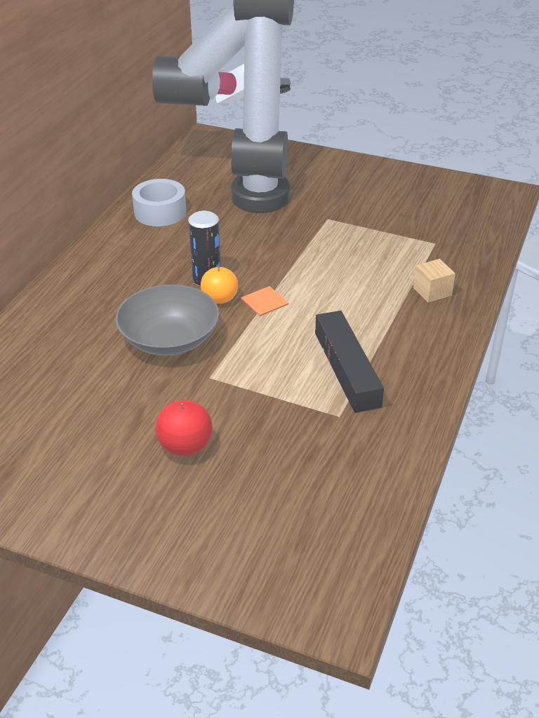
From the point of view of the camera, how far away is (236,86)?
1.924 metres

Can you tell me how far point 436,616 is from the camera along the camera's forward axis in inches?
84.59

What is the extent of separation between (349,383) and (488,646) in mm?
999

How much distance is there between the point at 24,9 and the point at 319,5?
411.9 cm

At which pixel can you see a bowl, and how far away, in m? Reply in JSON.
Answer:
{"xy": [167, 319], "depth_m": 1.578}

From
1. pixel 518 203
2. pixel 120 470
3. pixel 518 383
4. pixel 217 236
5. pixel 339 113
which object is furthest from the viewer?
pixel 339 113

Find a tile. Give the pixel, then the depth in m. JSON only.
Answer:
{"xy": [264, 301], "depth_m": 1.621}

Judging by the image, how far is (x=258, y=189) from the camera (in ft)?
6.052

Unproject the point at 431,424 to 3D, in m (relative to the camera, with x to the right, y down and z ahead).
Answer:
(0.247, 0.100, 1.387)

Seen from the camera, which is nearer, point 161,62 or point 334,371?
point 334,371

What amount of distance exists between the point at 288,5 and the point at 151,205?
17.85 inches

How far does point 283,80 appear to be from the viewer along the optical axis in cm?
200.0

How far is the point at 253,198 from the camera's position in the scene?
1.833 meters

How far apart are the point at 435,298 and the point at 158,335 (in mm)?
495

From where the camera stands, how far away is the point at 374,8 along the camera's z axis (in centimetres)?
522.2

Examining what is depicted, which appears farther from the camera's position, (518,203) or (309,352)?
(518,203)

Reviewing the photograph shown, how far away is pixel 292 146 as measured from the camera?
2071mm

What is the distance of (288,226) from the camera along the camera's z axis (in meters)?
1.814

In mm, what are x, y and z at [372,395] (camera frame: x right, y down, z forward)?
(157, 55, 1390)
